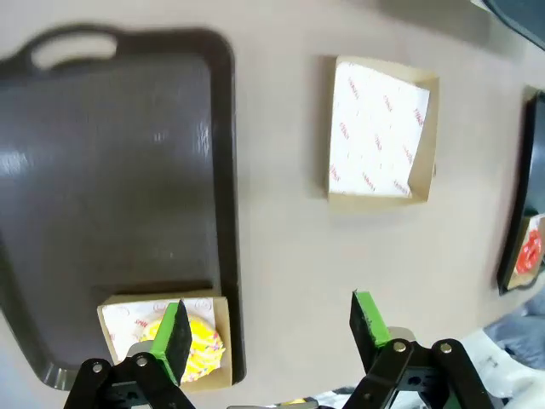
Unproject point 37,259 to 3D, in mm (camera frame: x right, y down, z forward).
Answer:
(-248, 54, 255)

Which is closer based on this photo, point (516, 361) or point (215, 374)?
point (215, 374)

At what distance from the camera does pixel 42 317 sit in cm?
27.6

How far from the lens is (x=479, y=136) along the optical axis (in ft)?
1.170

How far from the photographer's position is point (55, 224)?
0.251 meters

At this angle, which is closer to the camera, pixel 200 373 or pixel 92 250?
pixel 92 250

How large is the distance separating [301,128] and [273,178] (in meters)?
0.056

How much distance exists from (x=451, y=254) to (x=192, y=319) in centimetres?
37.4

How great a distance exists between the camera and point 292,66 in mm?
268

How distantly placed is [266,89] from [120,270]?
0.750ft

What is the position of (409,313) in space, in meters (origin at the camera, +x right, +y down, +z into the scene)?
(0.210, 0.161, 0.423)

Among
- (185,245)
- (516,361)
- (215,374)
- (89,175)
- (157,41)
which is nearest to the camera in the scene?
(157,41)

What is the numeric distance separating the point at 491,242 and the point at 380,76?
36.0cm

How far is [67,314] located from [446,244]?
507 millimetres

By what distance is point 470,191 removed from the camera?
38.1 centimetres

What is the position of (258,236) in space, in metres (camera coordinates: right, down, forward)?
(-0.014, 0.029, 0.315)

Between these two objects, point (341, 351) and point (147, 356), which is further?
point (341, 351)

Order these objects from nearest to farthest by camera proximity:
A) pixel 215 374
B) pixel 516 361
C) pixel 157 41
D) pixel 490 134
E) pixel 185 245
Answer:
pixel 157 41 < pixel 185 245 < pixel 215 374 < pixel 490 134 < pixel 516 361

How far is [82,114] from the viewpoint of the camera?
0.229 metres

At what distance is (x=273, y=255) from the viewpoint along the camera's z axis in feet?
1.071

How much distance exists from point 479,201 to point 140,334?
485mm

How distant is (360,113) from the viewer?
301mm

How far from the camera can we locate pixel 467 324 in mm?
495
